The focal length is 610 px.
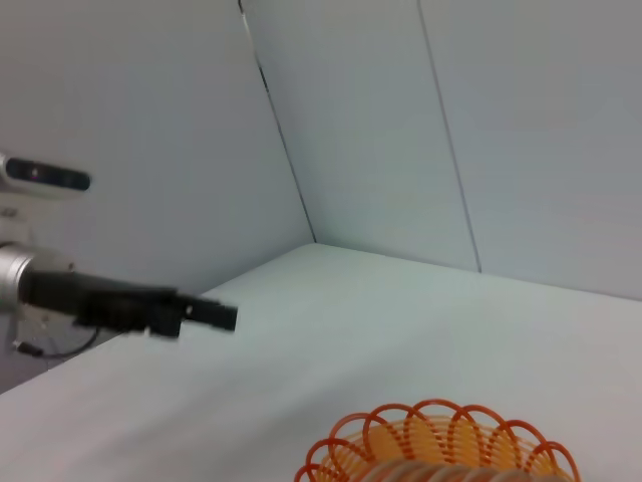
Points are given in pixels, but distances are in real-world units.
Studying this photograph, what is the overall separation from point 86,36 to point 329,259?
0.478 metres

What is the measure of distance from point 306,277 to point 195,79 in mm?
357

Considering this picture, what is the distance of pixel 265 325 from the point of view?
0.784 m

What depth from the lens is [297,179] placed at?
106.2 cm

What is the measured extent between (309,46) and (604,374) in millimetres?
575

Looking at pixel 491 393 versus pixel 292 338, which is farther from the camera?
pixel 292 338

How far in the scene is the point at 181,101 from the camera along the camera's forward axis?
37.47 inches

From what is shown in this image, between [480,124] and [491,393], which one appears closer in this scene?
[491,393]

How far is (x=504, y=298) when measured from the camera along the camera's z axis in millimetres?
645

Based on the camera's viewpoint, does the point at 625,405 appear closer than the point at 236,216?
Yes

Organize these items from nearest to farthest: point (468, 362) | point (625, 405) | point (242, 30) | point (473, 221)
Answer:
point (625, 405)
point (468, 362)
point (473, 221)
point (242, 30)

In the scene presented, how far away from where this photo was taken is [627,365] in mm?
477

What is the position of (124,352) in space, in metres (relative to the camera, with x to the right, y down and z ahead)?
(-0.284, 0.155, 0.856)

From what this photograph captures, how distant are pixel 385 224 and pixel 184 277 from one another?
35.6 centimetres

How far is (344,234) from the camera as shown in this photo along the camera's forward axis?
991 millimetres

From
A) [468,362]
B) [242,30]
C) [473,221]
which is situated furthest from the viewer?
[242,30]

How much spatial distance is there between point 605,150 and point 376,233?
423 millimetres

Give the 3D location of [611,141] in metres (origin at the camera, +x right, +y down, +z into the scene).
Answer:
(0.233, -0.083, 0.504)

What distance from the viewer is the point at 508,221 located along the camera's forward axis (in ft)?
2.124

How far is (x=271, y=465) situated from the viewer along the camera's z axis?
49.9cm

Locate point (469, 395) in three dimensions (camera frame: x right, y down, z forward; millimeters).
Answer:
(117, 126, 503)

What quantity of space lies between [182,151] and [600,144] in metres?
0.646

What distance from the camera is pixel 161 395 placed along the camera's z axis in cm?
68.8
